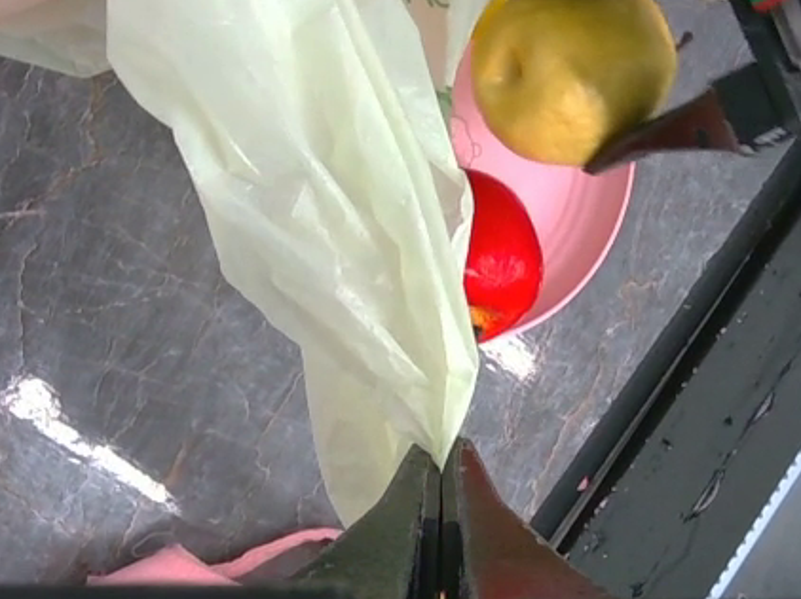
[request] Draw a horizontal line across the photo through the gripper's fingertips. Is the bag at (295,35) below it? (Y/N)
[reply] N.
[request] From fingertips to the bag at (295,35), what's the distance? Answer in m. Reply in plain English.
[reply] The bag at (295,35) lies roughly 0.086 metres from the fingertips.
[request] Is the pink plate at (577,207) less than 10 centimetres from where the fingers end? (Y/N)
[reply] N
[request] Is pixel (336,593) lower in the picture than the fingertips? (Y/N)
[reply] Y.
